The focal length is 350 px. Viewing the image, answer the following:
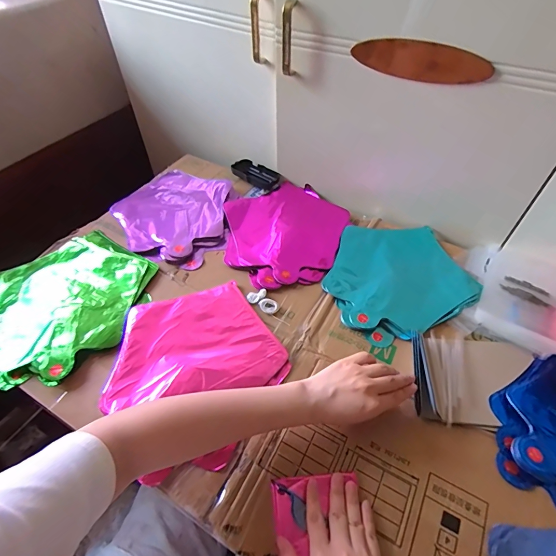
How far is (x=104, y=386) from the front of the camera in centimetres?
48.0

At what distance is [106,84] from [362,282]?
1095 millimetres

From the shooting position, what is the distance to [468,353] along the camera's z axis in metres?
0.513

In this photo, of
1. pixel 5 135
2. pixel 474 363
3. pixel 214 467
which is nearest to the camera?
pixel 214 467

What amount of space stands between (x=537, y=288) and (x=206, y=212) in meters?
0.605

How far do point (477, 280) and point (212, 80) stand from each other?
3.001 ft

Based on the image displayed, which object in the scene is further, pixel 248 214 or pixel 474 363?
pixel 248 214

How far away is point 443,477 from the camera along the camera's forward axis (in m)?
0.415

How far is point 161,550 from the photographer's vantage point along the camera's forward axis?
0.525 meters

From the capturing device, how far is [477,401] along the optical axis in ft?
1.523

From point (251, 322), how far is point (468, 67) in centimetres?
47.4

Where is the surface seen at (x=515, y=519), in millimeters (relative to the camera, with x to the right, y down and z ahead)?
(259, 263, 387)

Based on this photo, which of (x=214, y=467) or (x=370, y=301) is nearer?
(x=214, y=467)

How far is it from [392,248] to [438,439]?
32.4 centimetres

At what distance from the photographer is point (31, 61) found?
2.990 feet

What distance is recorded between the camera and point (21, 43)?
84.5cm

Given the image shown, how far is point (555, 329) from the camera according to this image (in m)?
0.543

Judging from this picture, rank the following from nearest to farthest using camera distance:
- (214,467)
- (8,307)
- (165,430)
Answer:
1. (165,430)
2. (214,467)
3. (8,307)

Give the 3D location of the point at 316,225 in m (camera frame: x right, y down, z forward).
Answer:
(0.074, -0.101, 0.689)

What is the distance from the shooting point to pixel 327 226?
2.250 ft

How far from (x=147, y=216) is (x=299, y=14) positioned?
43.8cm

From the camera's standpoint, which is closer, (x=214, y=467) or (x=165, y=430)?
(x=165, y=430)

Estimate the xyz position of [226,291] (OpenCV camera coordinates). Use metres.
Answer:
(-0.084, 0.022, 0.580)
